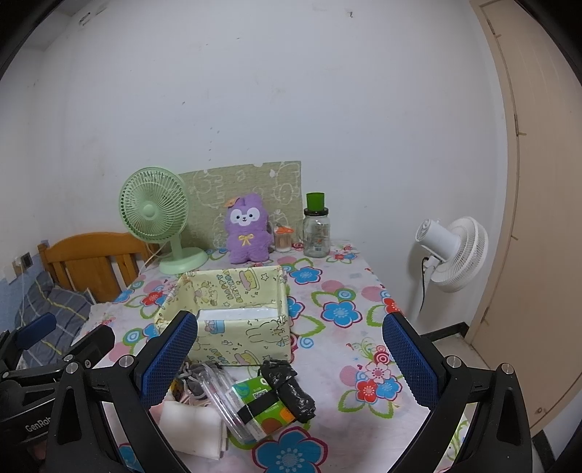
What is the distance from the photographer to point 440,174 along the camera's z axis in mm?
716

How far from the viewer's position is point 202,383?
0.229 metres

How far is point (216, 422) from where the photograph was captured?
7.63 inches

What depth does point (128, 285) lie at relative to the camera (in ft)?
2.594

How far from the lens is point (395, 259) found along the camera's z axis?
84.1 centimetres

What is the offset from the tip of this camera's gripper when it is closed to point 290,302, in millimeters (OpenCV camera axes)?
(2, 76, 335)

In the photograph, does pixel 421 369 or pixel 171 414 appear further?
pixel 171 414

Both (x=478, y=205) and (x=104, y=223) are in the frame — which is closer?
(x=104, y=223)

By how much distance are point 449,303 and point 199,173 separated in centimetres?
134.3

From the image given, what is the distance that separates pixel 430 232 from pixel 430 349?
0.692 m

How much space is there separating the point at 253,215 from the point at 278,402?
1.753 ft

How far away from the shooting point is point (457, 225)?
2.139ft

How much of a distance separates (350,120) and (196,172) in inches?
21.51

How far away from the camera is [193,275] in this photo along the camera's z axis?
402 mm

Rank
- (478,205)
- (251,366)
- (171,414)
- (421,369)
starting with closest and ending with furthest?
1. (421,369)
2. (171,414)
3. (251,366)
4. (478,205)

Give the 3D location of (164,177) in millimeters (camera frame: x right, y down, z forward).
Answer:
(-315, -182, 484)

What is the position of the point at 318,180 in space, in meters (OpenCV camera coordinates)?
(0.096, -0.230, 0.717)

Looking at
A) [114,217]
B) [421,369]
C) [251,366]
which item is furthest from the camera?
[114,217]

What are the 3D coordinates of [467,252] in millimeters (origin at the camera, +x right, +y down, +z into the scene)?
(571, 10, 548)

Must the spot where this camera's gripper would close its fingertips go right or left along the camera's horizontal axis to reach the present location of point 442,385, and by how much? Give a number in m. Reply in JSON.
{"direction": "right", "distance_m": 0.053}

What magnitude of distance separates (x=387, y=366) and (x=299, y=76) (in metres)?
0.811

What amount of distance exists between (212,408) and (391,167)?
2.733 feet

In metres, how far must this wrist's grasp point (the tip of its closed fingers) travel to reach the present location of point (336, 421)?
0.206

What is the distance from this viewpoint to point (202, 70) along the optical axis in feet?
1.767

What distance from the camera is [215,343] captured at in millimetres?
282

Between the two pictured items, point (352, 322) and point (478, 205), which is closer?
point (352, 322)

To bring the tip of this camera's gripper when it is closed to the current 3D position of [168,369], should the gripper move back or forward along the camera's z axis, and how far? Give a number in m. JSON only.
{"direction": "back", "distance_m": 0.057}
